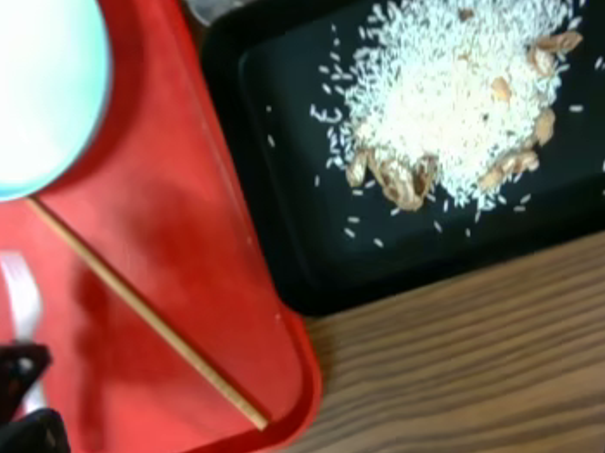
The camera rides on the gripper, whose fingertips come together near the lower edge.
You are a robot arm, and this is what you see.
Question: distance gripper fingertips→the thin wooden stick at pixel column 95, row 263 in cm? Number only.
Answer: 34.4

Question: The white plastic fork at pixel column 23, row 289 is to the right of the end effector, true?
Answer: no

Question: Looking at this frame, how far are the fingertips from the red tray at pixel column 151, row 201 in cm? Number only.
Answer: 32.1

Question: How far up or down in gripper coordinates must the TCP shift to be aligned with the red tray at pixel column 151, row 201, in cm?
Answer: down: 6.8

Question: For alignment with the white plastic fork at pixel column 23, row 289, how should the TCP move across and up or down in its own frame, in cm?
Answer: left: 22.8 and down: 13.4

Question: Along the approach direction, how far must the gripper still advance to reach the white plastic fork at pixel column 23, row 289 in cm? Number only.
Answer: 27.8

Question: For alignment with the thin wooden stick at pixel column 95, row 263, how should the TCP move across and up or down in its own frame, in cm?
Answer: left: 17.1 and down: 11.2

